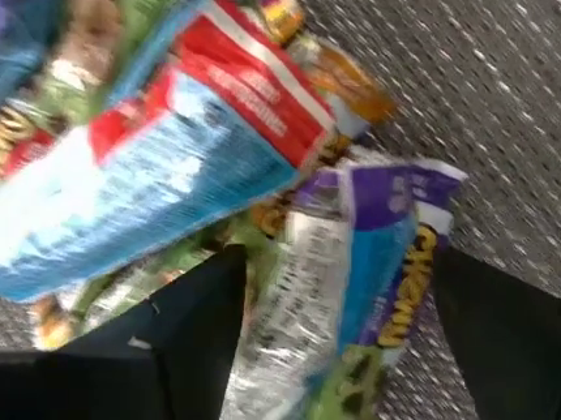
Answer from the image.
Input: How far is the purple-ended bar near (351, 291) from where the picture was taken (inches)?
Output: 3.7
